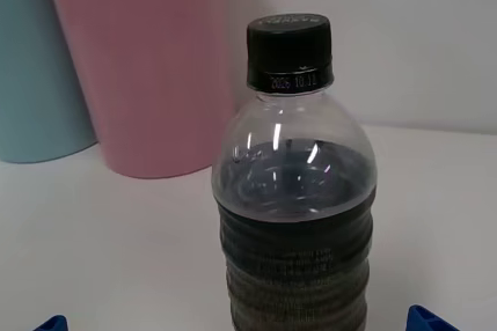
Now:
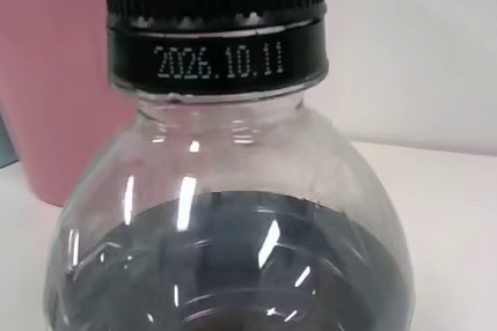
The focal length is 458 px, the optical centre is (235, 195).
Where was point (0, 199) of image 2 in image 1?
[85, 173]
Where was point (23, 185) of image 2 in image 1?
[100, 163]
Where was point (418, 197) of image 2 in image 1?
[406, 163]
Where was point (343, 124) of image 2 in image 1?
[350, 110]
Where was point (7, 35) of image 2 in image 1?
[101, 50]
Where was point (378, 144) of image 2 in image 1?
[378, 125]
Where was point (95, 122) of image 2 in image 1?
[162, 111]
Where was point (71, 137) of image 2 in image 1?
[144, 123]
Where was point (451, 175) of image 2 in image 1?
[433, 147]
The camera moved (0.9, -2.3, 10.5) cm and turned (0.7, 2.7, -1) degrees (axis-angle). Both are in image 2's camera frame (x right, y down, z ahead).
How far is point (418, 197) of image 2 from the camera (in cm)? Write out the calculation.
Match in image 1: (406, 163)
Lens distortion: small
Corrected for the turn = (406, 163) rotated by (-0.7, -2.7, 1) degrees = (382, 172)
Disparity in x = 382 − 418 = -36 px
Pixels from centre = 382 − 235 = 147 px
Depth = (focal length × move right − pixels from centre × move ahead) ÷ disparity = (458 × 0.9 − 147 × 10.5) ÷ (-36) = (412.2 − 1543.5) ÷ (-36) = -1131.3 ÷ (-36) = 31.4 cm
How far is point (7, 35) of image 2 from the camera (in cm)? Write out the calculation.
Match in image 1: (101, 50)
Lens distortion: small
Corrected for the turn = (101, 50) rotated by (-0.7, -2.7, 1) degrees = (80, 51)
Disparity in x = 80 − 7 = 73 px
Pixels from centre = 80 − 235 = -155 px
Depth = (focal length × move right − pixels from centre × move ahead) ÷ disparity = (458 × 0.9 − (-155) × 10.5) ÷ 73 = (412.2 − (-1627.5)) ÷ 73 = 2039.7 ÷ 73 = 27.9 cm
